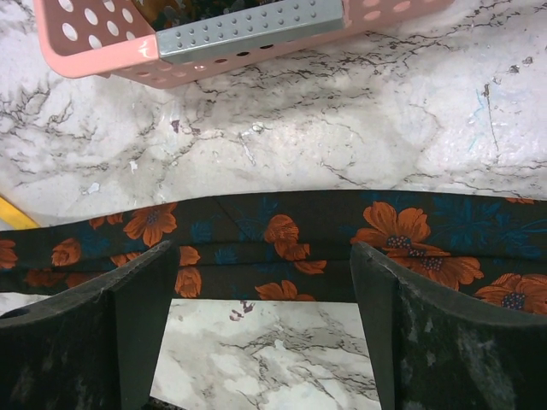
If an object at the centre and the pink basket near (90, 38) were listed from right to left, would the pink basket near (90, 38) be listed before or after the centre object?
after
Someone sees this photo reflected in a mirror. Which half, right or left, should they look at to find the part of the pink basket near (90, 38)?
right
